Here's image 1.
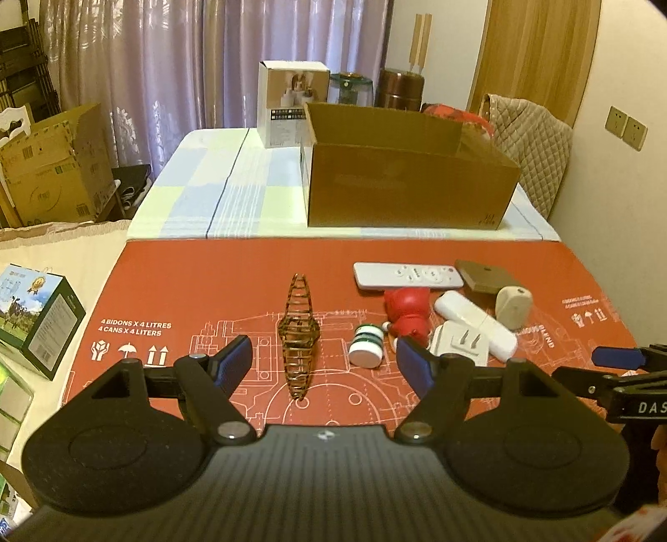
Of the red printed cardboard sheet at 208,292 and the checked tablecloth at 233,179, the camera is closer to the red printed cardboard sheet.
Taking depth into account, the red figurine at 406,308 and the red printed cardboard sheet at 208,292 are 0.216 meters apart.
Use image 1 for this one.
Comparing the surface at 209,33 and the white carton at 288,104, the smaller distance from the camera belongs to the white carton at 288,104.
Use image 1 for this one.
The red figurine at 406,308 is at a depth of 0.299 meters.
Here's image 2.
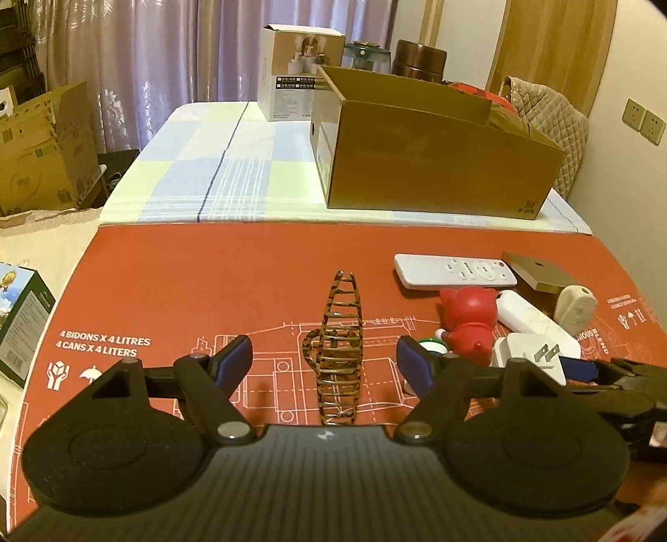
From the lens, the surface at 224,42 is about 1.071 meters away.
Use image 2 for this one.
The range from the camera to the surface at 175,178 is 0.359 meters.
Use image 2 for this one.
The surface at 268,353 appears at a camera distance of 0.211 meters.
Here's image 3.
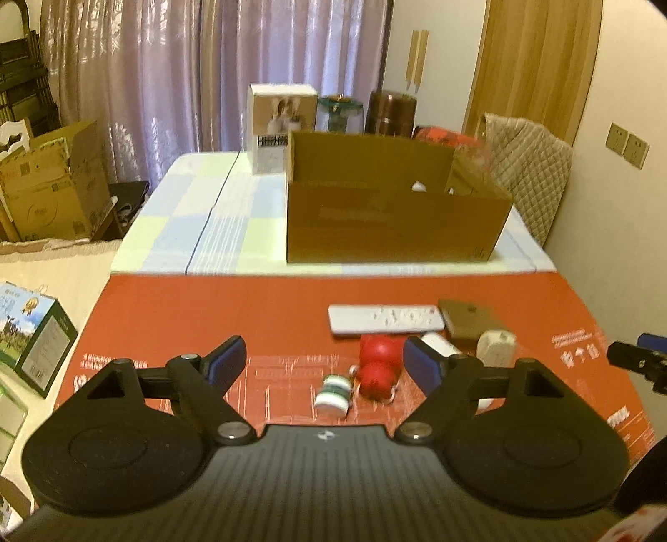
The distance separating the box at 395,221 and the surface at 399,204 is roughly 0.026 meters.
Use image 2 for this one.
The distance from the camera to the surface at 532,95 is 0.599 meters.
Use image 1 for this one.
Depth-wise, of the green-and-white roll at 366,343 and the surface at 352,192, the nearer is the green-and-white roll at 366,343.
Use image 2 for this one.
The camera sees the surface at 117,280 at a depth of 0.237 meters.
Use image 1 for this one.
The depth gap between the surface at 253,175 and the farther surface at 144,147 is 0.882 meters.
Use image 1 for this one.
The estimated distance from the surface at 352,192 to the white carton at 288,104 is 0.310 meters.
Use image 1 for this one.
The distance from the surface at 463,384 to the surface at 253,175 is 0.528 meters.
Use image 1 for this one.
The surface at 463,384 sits 0.079 meters from the camera.
